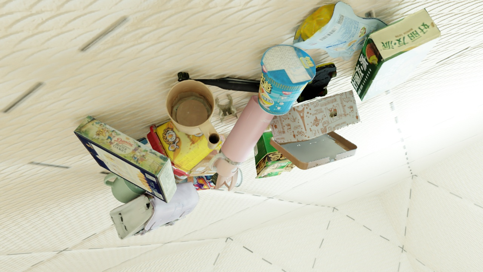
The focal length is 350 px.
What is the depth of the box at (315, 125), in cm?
81.1
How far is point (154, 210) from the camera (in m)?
0.872
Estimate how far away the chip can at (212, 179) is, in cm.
109.1
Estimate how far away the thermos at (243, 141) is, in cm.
78.5
